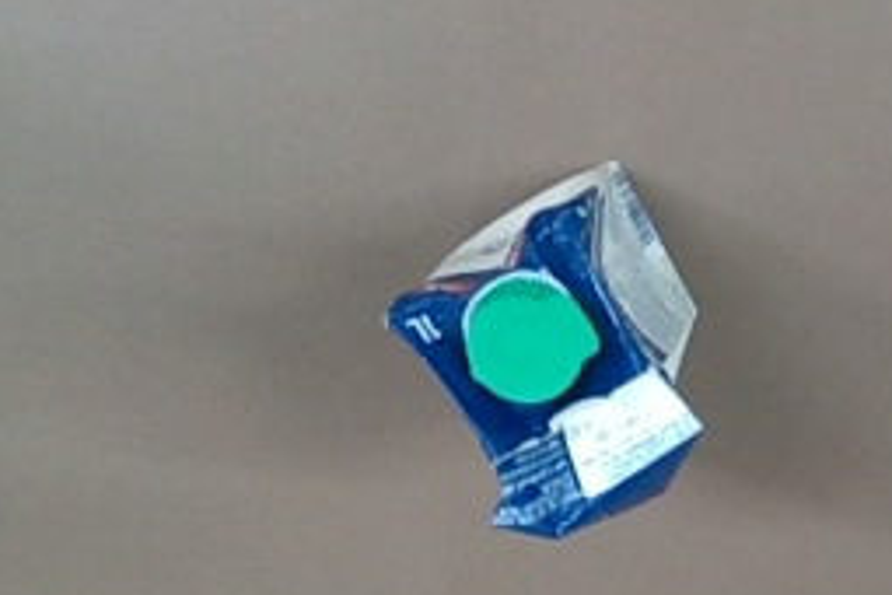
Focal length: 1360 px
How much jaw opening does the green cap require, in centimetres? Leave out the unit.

3.4

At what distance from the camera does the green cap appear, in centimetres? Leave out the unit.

35.2

